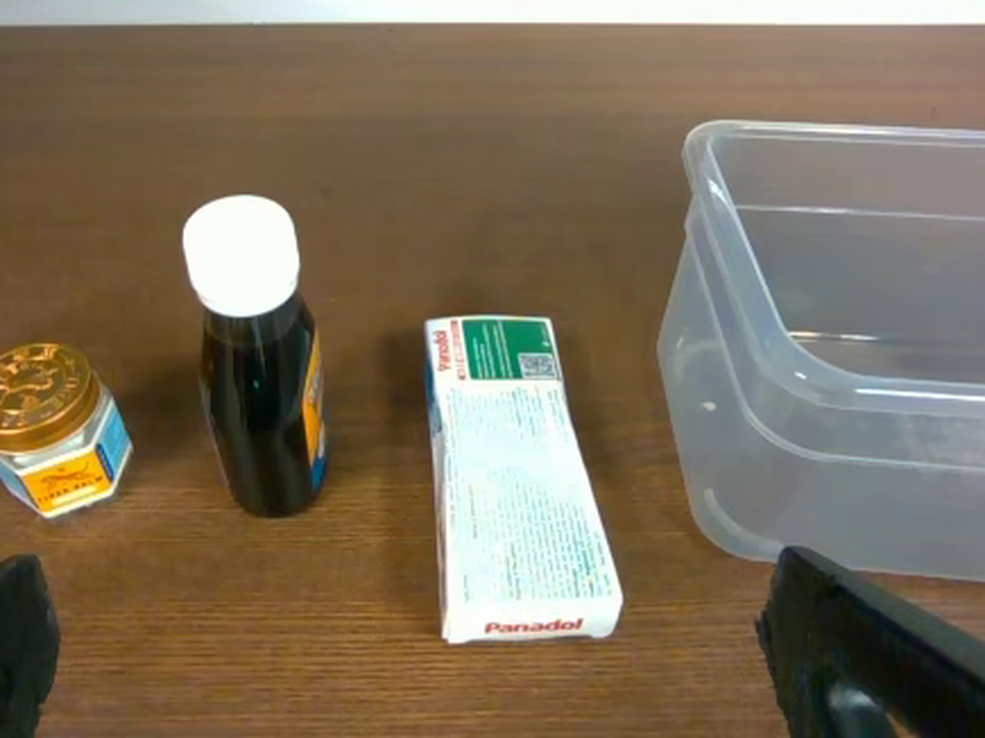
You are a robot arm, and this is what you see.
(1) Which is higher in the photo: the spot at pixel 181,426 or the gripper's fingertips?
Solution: The spot at pixel 181,426
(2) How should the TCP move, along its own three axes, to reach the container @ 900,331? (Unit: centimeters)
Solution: Right 21.4 cm; down 7.0 cm; forward 22.1 cm
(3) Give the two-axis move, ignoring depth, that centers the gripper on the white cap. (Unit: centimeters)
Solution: Left 4.7 cm; up 0.8 cm
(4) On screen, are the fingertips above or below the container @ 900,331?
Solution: Below
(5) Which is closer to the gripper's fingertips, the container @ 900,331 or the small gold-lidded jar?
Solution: The small gold-lidded jar
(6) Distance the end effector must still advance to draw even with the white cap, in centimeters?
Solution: 11.6 cm
